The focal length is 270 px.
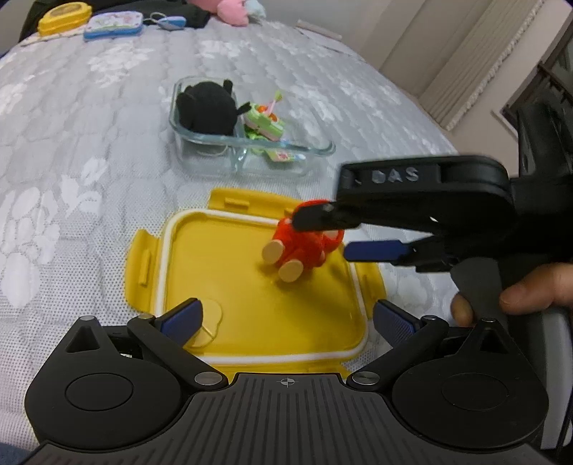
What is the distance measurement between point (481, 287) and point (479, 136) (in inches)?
70.47

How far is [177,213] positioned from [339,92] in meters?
0.542

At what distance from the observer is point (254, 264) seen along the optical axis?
0.233 meters

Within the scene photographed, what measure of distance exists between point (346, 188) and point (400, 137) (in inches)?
21.46

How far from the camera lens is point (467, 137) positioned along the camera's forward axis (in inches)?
54.55

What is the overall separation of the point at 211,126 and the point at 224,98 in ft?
0.136

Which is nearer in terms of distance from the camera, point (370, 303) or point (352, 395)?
point (352, 395)

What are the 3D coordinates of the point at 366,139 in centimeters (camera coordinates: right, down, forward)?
(15.4, -18.8, 48.1)

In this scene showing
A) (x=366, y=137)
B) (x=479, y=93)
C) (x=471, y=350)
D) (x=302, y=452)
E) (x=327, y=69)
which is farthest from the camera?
(x=479, y=93)

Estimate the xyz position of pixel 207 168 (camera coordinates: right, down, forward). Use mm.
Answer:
(-87, -75, 280)

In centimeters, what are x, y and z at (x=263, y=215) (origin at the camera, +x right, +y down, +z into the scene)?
(-2.4, -2.1, 26.6)

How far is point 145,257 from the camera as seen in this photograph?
0.184 metres

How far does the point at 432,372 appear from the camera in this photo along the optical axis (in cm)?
5.7

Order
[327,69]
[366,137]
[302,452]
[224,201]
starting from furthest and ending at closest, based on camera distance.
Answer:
1. [327,69]
2. [366,137]
3. [224,201]
4. [302,452]

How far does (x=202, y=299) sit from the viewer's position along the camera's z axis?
0.636ft

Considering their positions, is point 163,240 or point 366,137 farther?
point 366,137

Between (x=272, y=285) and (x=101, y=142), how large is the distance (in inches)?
9.79

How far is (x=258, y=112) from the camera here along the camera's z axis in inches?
12.69

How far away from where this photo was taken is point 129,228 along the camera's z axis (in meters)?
0.205

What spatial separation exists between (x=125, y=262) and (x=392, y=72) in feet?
5.892

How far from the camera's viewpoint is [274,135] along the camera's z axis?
0.343 meters

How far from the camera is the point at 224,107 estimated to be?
27.0 cm

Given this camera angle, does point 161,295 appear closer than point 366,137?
Yes
